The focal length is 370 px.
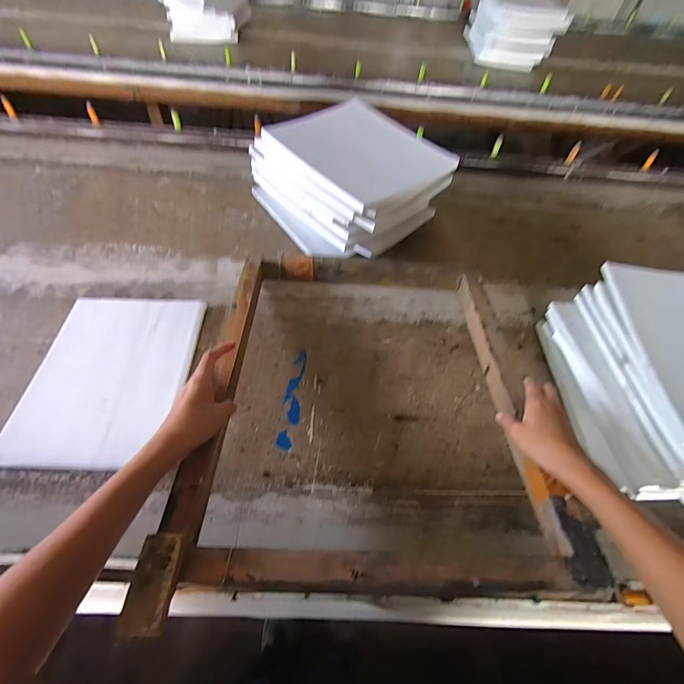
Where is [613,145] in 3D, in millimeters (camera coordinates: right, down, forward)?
(919, -659, 1266)

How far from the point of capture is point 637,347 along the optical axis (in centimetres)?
46.0

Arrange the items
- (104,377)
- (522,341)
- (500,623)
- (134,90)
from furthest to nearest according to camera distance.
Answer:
(134,90) > (522,341) > (104,377) > (500,623)

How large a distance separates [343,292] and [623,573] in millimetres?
508

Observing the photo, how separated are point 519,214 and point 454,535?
27.35 inches

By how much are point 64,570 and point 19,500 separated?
0.23 m

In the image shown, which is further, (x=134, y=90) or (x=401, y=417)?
(x=134, y=90)

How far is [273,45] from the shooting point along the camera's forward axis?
1.33 meters

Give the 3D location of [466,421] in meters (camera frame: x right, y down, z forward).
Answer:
(0.178, 0.115, 0.523)

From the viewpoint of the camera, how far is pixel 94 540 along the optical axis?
29.0cm

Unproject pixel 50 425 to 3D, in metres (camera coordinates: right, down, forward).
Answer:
(-0.377, 0.109, 0.471)

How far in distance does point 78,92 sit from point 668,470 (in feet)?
5.28

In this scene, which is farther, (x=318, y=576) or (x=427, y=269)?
(x=427, y=269)

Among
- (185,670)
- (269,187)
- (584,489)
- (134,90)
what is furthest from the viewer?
(134,90)

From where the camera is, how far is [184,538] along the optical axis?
1.000 ft

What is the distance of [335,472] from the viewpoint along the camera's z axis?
469 millimetres

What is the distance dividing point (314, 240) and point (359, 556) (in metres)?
0.53

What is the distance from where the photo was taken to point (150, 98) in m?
1.21

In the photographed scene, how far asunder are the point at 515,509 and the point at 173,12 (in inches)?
67.12

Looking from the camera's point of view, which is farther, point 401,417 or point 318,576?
point 401,417

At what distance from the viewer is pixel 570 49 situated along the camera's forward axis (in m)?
1.67

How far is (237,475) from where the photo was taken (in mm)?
458

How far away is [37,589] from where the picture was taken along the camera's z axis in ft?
0.84
